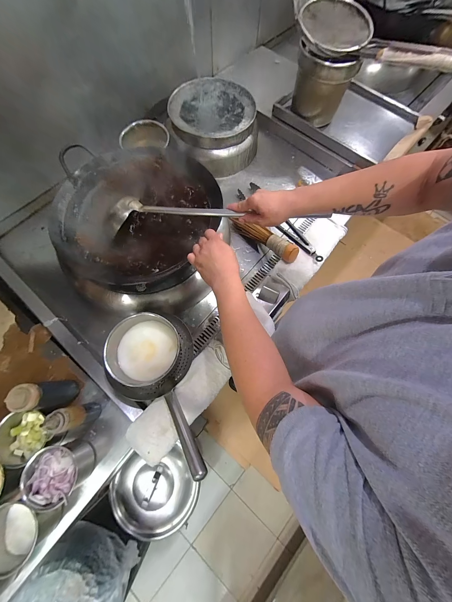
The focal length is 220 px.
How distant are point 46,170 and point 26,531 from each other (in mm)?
1007

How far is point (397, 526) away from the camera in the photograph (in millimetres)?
128

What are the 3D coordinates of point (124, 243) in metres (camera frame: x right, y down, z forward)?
(-0.264, -0.149, 0.571)

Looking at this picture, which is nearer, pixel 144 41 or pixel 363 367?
pixel 363 367

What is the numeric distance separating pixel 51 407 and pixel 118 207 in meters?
0.524

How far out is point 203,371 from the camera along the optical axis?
589mm

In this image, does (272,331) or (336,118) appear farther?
(336,118)

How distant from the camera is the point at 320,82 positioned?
0.755 metres

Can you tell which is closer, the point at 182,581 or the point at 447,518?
the point at 447,518

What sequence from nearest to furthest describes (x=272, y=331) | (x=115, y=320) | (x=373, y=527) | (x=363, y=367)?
1. (x=373, y=527)
2. (x=363, y=367)
3. (x=272, y=331)
4. (x=115, y=320)

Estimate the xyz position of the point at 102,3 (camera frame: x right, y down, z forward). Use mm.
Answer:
(-333, -804, 591)

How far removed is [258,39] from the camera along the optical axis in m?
1.074

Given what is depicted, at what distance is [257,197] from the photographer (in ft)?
1.509

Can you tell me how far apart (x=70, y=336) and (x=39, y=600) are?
0.744m

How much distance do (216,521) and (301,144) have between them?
1.833m

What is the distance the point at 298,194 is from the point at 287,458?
43.4 cm

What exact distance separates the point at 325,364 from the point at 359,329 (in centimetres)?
6.7

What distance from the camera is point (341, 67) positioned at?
71.1 cm

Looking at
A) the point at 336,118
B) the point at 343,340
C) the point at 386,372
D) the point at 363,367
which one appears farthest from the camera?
the point at 336,118

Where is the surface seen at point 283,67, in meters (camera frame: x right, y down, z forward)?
(0.282, -1.138, 1.069)

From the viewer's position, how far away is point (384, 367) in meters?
0.191

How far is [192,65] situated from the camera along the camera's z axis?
85.2cm

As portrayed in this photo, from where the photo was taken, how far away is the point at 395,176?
13.79 inches
